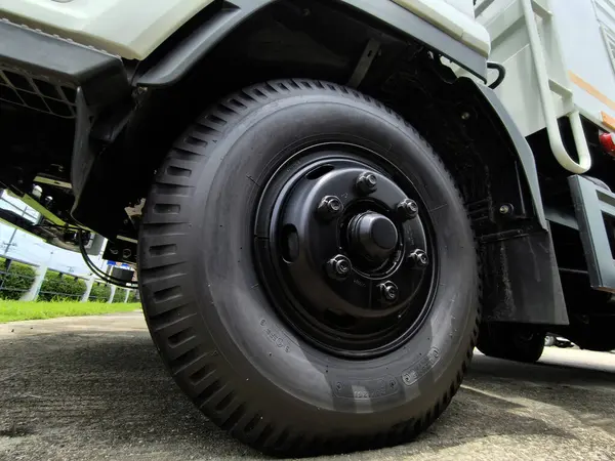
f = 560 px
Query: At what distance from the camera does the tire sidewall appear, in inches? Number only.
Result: 43.8
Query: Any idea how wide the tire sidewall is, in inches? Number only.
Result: 28.0
